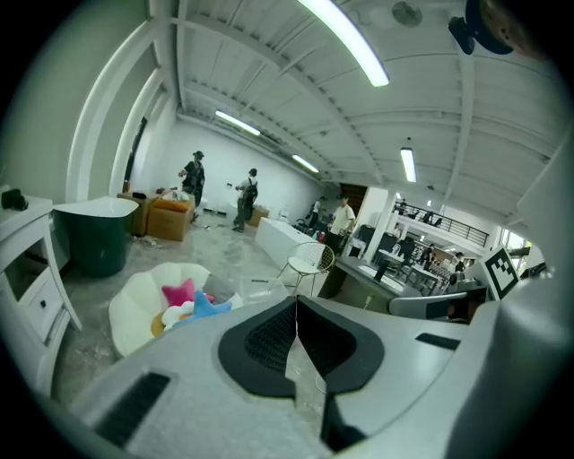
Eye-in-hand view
Query: Which is the closer of the two, pixel (218, 146) or pixel (297, 197)?
Result: Pixel (218, 146)
Query: depth from camera for pixel (201, 302)
Round it.
Result: About 60 centimetres
Query: Where along the depth axis is pixel (240, 232), counting from the camera? Round it.
Result: About 329 centimetres
Query: Please compute the straight-line distance between pixel (218, 146) and pixel (193, 226). Round it.
Result: About 270 centimetres
Query: Between pixel (297, 197) and pixel (240, 232), what's the distance? Round it.
Result: About 341 centimetres
